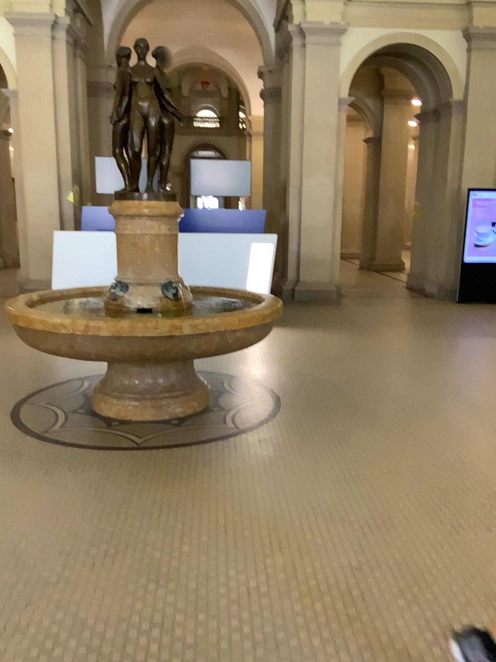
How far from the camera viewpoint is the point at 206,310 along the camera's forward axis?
446 cm

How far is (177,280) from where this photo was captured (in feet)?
15.3

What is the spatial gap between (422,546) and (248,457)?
4.21 ft

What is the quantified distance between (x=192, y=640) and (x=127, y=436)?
2.04 meters

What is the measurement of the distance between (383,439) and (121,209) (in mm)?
2334

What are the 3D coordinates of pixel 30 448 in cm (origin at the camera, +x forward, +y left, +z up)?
(386, 134, -72)

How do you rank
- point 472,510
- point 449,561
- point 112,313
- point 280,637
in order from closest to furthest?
point 280,637 → point 449,561 → point 472,510 → point 112,313

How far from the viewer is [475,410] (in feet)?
15.2

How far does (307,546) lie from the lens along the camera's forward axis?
108 inches

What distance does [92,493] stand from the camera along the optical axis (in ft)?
10.7

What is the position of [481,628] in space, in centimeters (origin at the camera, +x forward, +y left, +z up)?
(216, -81, -104)

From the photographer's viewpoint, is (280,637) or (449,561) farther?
(449,561)

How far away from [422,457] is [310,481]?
78cm

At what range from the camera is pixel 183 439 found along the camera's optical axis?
13.1 feet

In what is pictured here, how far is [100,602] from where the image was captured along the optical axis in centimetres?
234

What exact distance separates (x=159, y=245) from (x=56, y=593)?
102 inches

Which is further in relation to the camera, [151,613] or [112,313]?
[112,313]

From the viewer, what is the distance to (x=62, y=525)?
292 centimetres

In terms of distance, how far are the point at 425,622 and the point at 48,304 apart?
3.47m

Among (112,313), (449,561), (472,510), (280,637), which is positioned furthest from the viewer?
(112,313)

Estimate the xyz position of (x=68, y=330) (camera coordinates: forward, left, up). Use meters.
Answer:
(3.93, 1.12, 0.00)

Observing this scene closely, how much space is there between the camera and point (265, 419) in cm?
441
